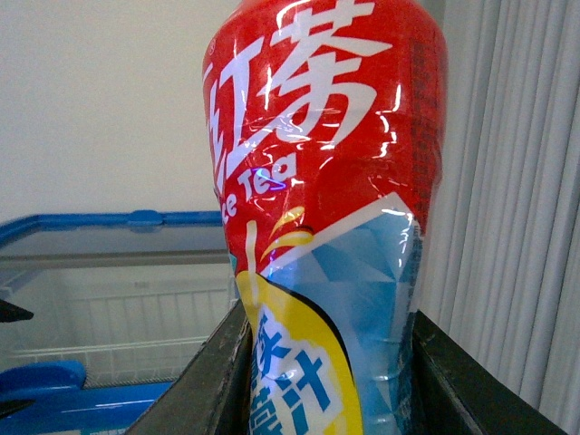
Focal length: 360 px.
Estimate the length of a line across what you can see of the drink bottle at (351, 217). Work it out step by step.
True span ≈ 4.2 cm
Edges: (222, 217), (428, 217)
Span in the image = 428 - 222 = 206 px
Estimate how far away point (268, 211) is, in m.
0.070
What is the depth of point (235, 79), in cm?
7.6
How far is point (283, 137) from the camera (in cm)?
7.0
